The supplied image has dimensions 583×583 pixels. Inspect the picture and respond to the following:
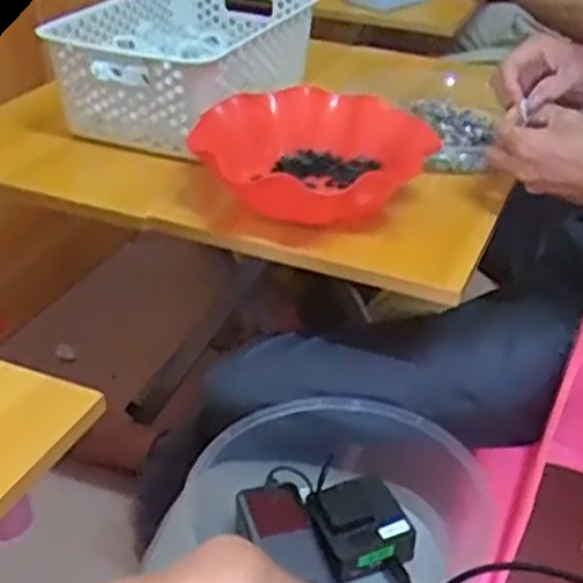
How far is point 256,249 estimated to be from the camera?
738mm

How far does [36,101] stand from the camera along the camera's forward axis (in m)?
0.907

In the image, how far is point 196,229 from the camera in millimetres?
757

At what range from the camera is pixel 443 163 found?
2.876 ft

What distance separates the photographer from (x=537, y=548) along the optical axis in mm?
1067

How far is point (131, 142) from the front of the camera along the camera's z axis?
35.25 inches

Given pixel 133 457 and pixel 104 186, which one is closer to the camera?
pixel 104 186

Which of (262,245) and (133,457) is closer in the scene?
(262,245)

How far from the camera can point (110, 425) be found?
3.866 ft

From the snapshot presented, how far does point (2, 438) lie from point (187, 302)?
82.3 cm

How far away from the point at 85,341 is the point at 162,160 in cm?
56.7

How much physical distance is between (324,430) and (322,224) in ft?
0.619

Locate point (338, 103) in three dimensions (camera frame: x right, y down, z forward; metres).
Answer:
(0.049, -0.196, 0.857)

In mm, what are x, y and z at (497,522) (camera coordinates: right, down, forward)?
(208, 232, 806)

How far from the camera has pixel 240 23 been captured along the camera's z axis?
1.077 meters

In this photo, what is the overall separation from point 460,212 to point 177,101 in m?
0.303

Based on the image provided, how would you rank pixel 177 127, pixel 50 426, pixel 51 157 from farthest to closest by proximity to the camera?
pixel 51 157
pixel 177 127
pixel 50 426

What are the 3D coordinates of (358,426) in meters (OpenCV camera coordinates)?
(0.060, 0.121, 0.726)

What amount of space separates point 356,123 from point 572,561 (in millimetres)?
644

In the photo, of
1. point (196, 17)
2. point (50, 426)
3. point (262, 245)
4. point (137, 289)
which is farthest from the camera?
point (137, 289)

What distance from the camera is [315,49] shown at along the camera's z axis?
130.8 cm

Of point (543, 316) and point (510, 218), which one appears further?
point (510, 218)

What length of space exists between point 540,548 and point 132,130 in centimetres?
74.1
